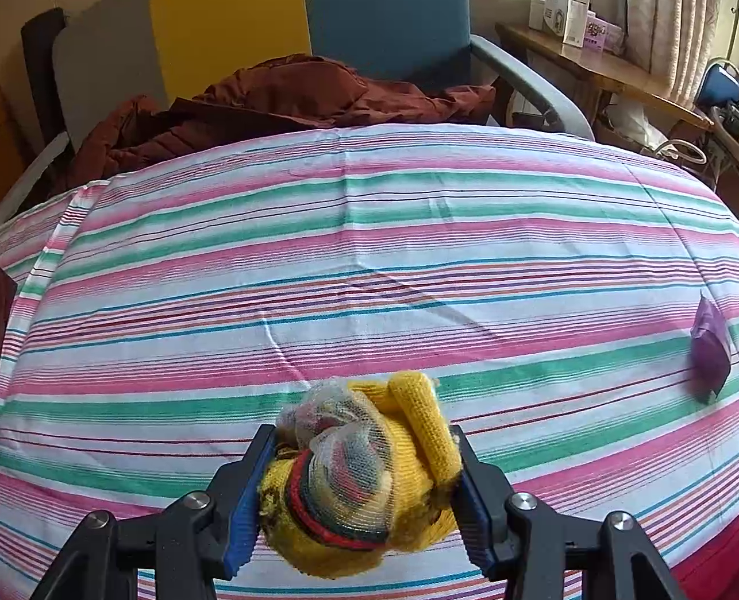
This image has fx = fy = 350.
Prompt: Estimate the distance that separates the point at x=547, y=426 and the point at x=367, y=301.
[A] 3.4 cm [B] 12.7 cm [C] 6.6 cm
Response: B

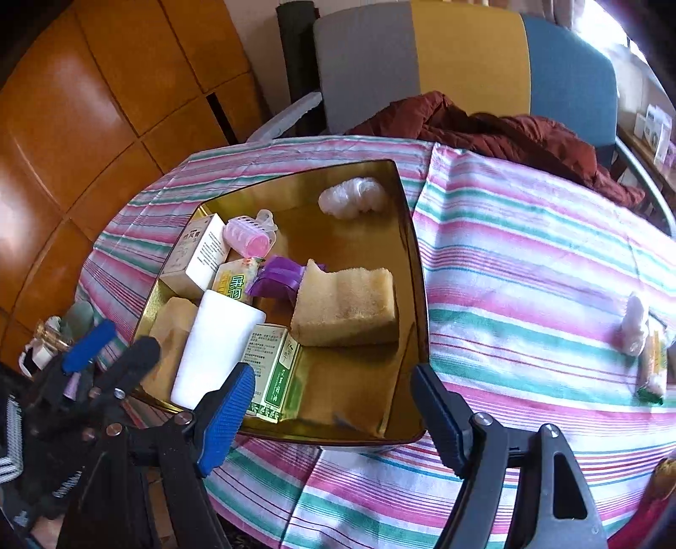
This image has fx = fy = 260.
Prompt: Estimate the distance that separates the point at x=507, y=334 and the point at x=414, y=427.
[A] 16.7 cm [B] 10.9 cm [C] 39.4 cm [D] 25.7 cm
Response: B

